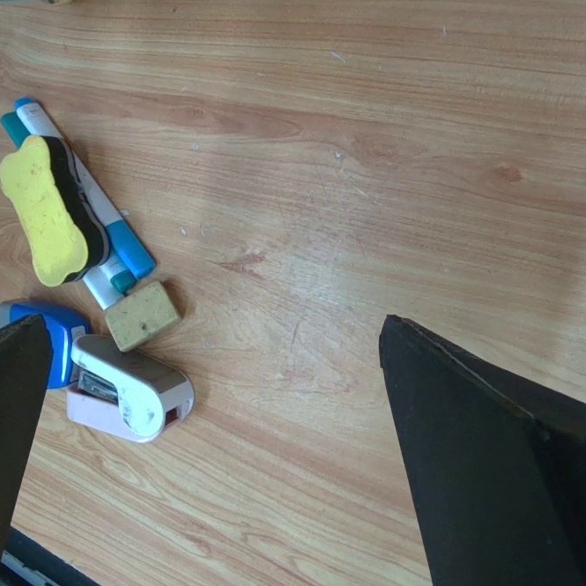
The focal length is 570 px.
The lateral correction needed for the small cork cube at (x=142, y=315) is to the left.
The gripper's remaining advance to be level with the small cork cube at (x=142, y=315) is 2.8in.
